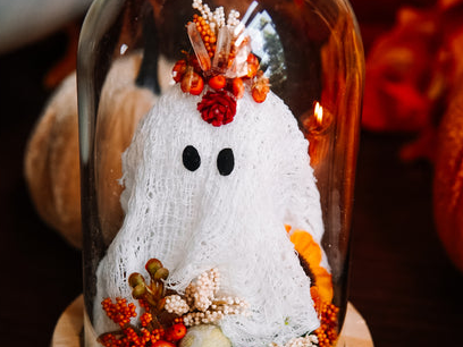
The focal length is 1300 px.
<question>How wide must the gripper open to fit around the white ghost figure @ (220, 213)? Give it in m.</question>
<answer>0.063 m</answer>
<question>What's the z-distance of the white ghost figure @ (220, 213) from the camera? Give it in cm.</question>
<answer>34.3 cm</answer>
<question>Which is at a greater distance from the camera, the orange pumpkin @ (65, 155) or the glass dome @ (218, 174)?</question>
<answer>the orange pumpkin</answer>
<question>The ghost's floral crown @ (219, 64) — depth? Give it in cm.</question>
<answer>34.1 cm</answer>
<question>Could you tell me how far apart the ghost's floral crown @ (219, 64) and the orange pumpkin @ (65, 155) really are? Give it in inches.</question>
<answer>4.4 in</answer>
